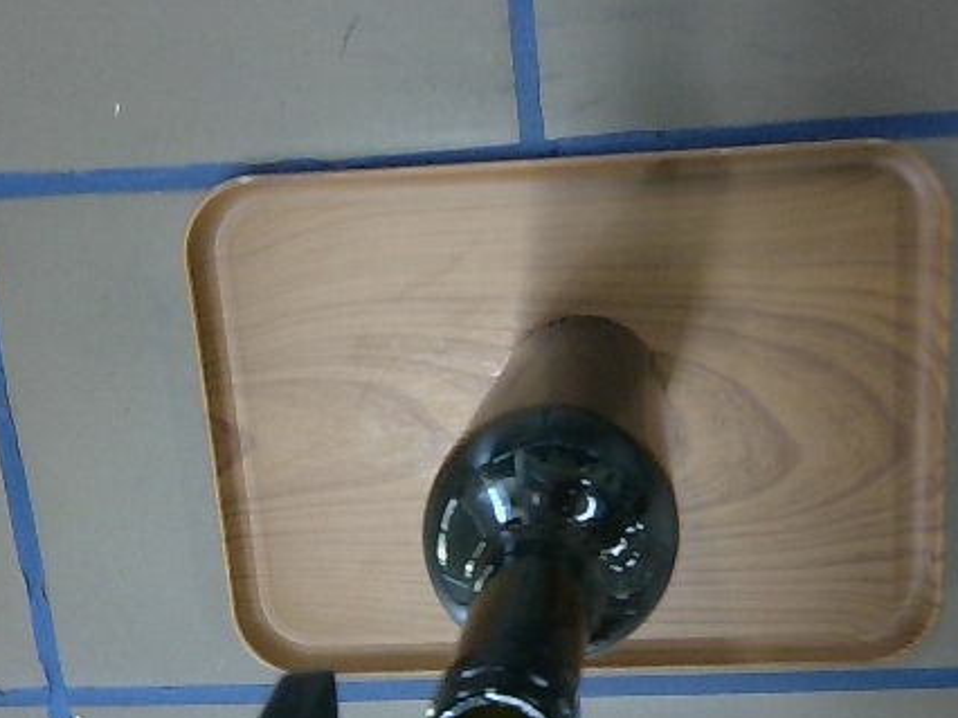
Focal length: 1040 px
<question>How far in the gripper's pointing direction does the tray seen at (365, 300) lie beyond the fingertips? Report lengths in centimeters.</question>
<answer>I'd say 28.6 cm.</answer>
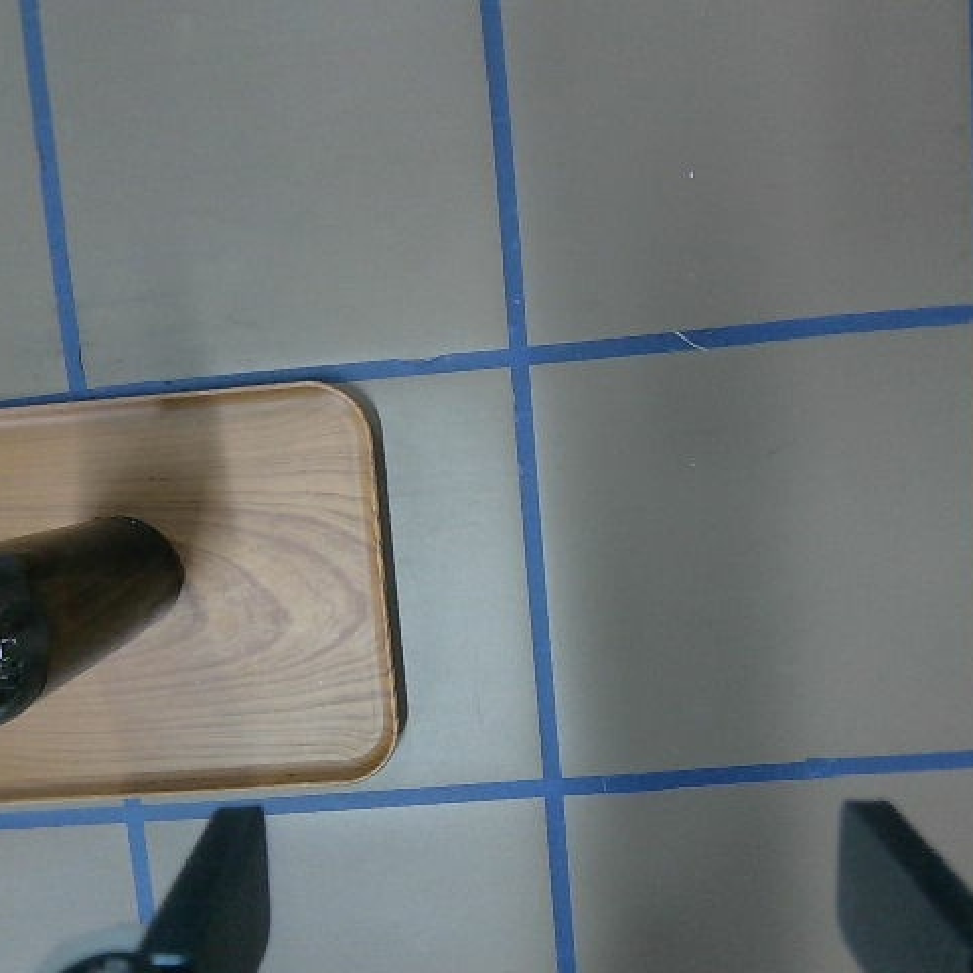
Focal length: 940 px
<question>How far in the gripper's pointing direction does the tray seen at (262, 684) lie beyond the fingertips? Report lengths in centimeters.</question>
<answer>I'd say 36.0 cm.</answer>
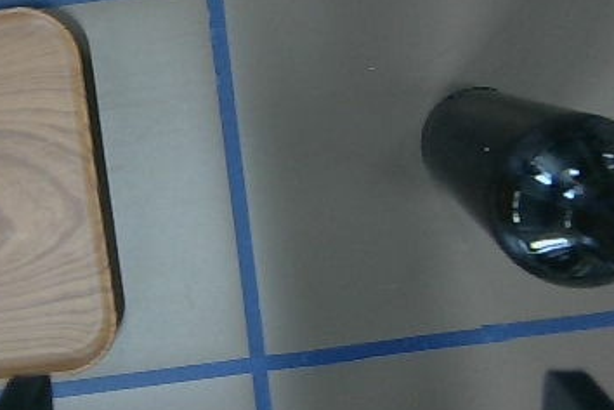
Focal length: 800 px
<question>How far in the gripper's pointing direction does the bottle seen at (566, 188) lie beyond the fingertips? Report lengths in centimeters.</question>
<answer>I'd say 15.7 cm.</answer>
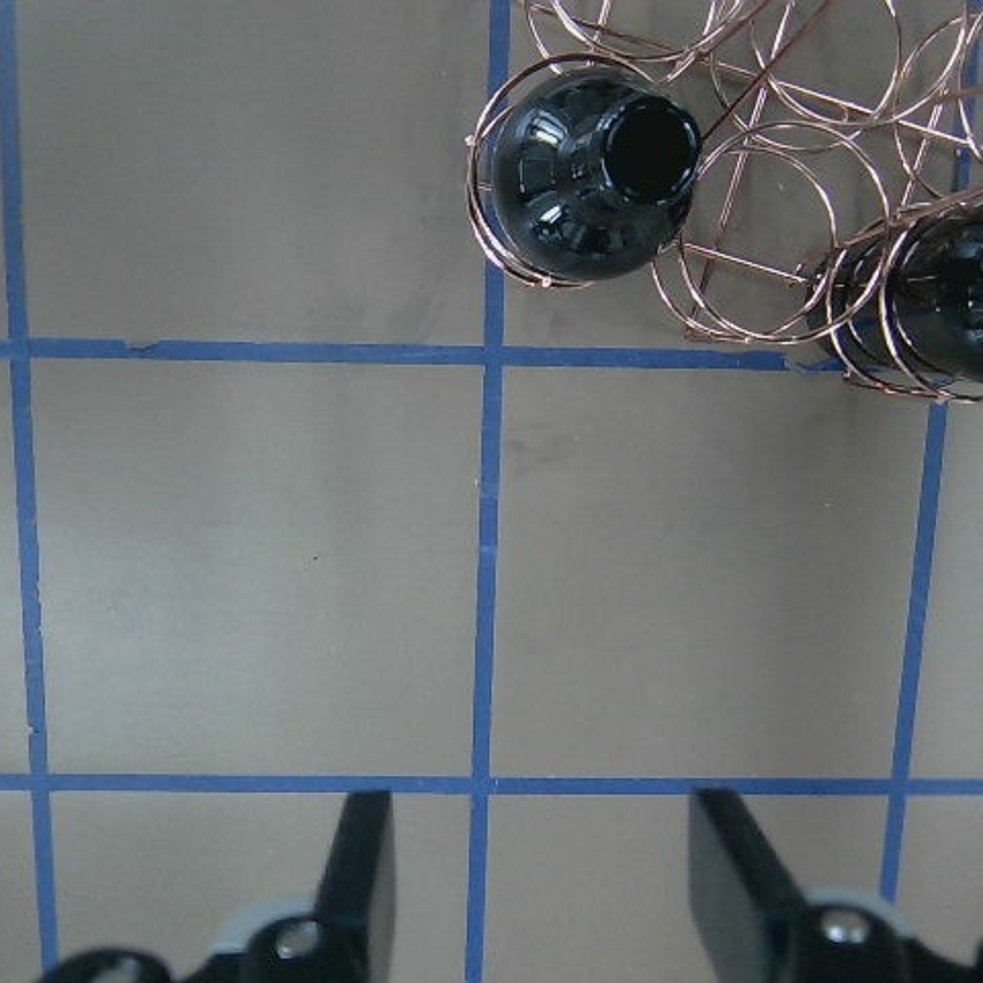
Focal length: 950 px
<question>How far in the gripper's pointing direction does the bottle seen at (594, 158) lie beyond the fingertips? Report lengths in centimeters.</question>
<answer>I'd say 9.6 cm.</answer>
